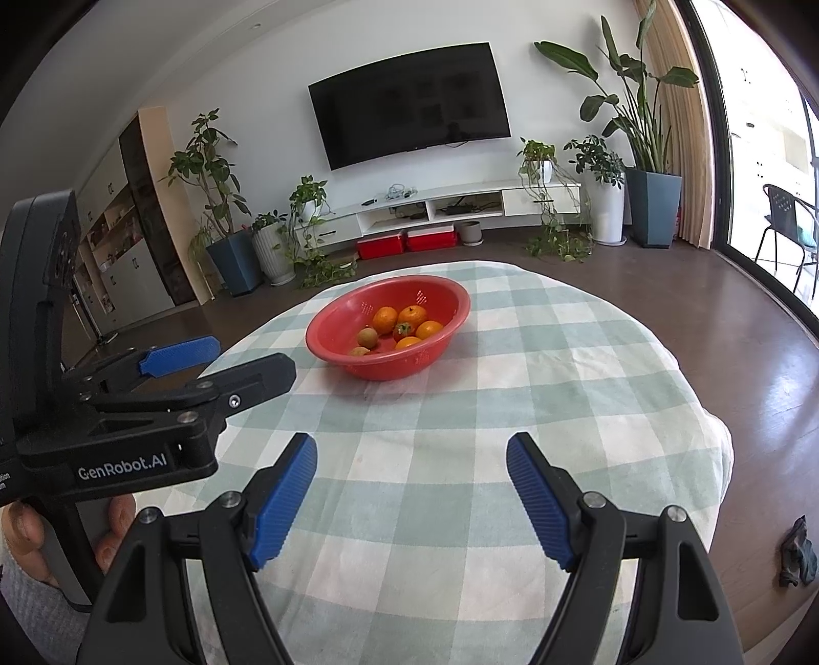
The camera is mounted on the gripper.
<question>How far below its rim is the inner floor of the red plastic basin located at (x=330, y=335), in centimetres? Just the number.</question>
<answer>5.5</answer>
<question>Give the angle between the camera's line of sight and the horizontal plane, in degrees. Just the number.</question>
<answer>31</answer>
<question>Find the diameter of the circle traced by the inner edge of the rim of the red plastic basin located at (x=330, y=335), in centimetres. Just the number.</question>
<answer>18.2</answer>
